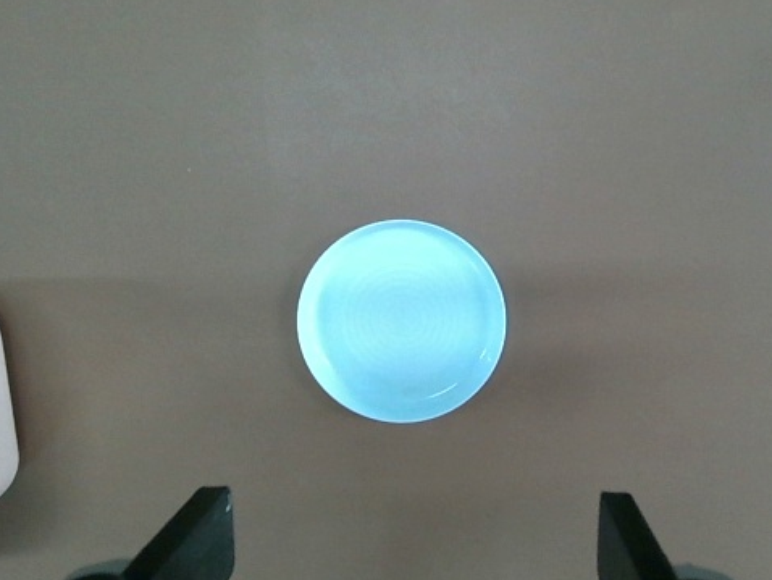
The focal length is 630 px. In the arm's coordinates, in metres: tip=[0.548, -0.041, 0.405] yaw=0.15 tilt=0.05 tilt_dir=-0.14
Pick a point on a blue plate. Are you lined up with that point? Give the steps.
Blue plate: at (402, 304)
Where the gripper would land: (423, 286)
Offset right in the picture ≈ -0.020 m
Offset up in the picture ≈ -0.016 m
Picture right, in the arm's axes = (cos(yaw), sin(yaw)) = (cos(0.15), sin(0.15)) = (0.989, 0.149)
Picture up, in the arm's axes = (-sin(yaw), cos(yaw)) = (-0.149, 0.989)
Move = offset right · picture right + offset up · picture up = -0.020 · (0.989, 0.149) + (-0.016) · (-0.149, 0.989) = (-0.017, -0.019) m
New position = tip + move = (0.548, -0.041) + (-0.017, -0.019) = (0.531, -0.060) m
Distance to move = √((-0.017)² + (-0.019)²) = 0.025 m
Lined up (within 0.02 m)? 0.025 ≥ 0.02, so no
